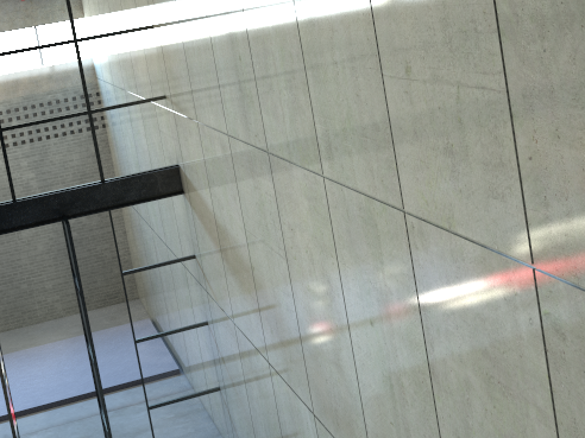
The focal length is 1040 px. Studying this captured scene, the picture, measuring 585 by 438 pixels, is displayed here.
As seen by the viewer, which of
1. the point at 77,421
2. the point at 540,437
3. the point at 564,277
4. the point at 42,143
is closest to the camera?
the point at 564,277

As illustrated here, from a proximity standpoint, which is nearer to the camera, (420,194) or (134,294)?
(420,194)

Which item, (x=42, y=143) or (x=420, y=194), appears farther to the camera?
(x=42, y=143)

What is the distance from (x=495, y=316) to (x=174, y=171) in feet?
27.4

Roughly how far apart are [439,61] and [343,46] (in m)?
1.34

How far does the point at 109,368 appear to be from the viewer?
17420 millimetres

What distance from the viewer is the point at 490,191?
4.80 metres

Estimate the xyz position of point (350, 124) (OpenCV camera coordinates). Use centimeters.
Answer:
(36, -59, 642)

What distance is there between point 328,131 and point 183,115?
5.33 m

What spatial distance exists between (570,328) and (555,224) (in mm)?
442

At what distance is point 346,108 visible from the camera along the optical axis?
642 centimetres

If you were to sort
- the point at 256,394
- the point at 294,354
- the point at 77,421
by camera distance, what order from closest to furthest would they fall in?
the point at 294,354 < the point at 256,394 < the point at 77,421

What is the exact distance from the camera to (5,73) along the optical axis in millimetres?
12186

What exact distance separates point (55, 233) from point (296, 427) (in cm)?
1185

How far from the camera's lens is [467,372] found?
558cm

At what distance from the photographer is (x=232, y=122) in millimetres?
9552

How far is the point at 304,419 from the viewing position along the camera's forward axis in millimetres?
9433

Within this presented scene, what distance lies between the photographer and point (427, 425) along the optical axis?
20.9ft

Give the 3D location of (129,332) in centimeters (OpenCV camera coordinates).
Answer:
(-295, 203, 1903)

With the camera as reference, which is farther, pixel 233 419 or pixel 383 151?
pixel 233 419

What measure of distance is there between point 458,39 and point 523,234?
3.02 feet

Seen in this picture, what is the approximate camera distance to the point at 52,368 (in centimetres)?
1786

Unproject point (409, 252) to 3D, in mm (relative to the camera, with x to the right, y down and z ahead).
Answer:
(658, 181, 5969)
